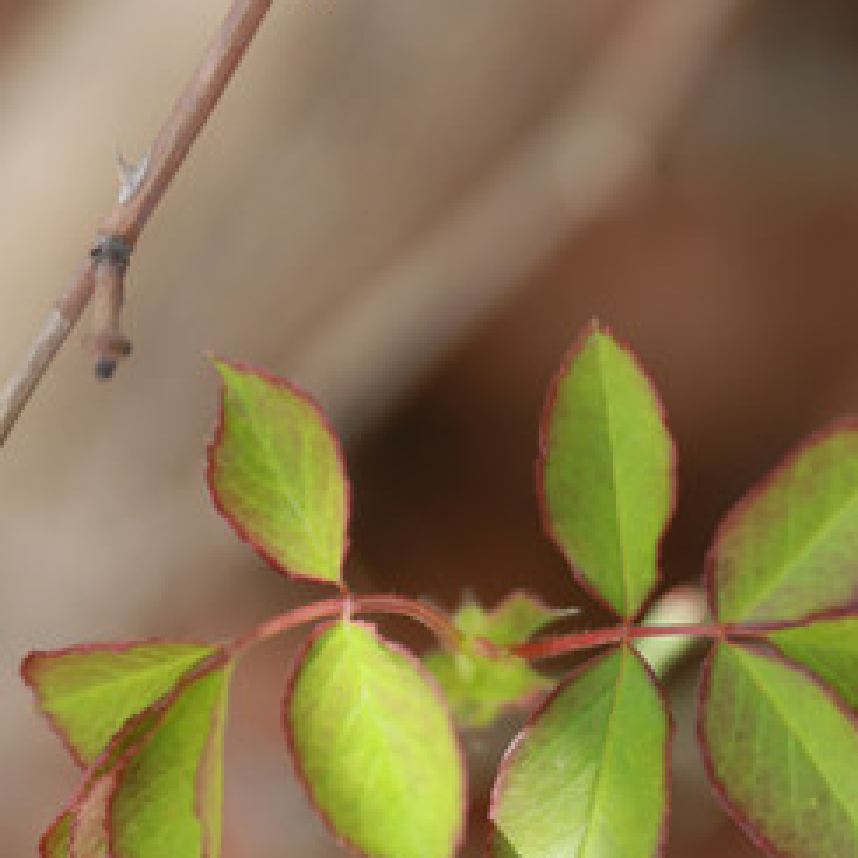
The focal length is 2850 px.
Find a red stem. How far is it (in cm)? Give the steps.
Location: (464, 639)
Endpoints: (232, 639), (765, 632)
Span in pixels = √((765 − 232)² + (639 − 632)²) = 533 px
True span ≈ 3.3 cm
Depth = focal length × true span / span in pixels = 2850 × 3.3 / 533 = 17.6 cm
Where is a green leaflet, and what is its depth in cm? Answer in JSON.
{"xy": [583, 814], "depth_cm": 16.9}
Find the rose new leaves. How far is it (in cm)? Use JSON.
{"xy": [590, 712], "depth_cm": 17.1}
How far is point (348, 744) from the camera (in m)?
0.168
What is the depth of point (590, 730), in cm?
17.1
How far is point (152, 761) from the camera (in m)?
0.169
